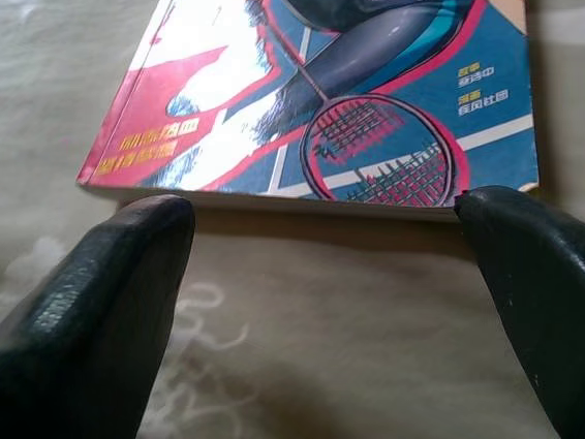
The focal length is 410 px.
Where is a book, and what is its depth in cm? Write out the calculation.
Position in the image: (347, 77)
Opposite edges: (124, 80), (528, 80)
Apparent size = 528 - 124 = 404 px
Physical size ~ 14.2 cm
Distance from the camera = focal length * physical size / apparent size = 410 * 14.2 / 404 = 14.4 cm
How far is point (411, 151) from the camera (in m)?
0.12
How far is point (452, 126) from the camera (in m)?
0.12
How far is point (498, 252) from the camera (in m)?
0.09
